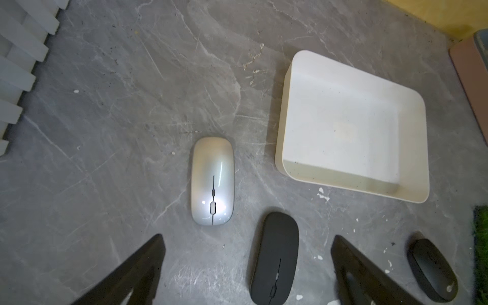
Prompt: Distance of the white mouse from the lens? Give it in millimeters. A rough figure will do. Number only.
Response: 221

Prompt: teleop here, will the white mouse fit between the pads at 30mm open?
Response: No.

